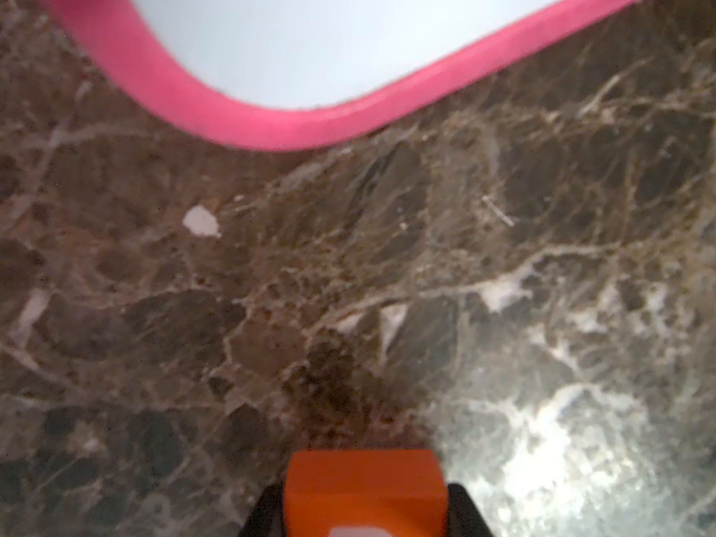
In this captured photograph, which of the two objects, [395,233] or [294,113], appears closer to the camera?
[294,113]

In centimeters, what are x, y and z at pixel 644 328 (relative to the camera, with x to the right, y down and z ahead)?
(6.0, 1.2, 9.8)

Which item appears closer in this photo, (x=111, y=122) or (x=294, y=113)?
(x=294, y=113)

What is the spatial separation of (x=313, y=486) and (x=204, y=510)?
3.0 centimetres

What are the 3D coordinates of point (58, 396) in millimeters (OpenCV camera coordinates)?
(-60, 24, 95)

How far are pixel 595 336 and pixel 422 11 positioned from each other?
0.242 feet

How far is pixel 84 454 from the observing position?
0.320ft

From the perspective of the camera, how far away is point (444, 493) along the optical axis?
0.278 feet

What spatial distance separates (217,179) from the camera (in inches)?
3.54

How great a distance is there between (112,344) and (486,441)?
0.259 feet

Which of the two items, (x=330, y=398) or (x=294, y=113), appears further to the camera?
(x=330, y=398)

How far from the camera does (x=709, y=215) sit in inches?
3.73

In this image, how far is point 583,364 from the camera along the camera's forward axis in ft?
0.32

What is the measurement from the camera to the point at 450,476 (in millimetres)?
101

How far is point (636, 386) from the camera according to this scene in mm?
100

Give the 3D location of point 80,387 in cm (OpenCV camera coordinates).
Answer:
(-5.6, 2.2, 9.5)

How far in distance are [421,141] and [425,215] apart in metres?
0.01

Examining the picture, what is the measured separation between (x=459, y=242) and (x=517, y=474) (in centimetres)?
4.9

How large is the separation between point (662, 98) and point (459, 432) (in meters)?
0.08

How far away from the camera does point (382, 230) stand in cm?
9.3

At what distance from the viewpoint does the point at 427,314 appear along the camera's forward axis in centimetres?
9.6
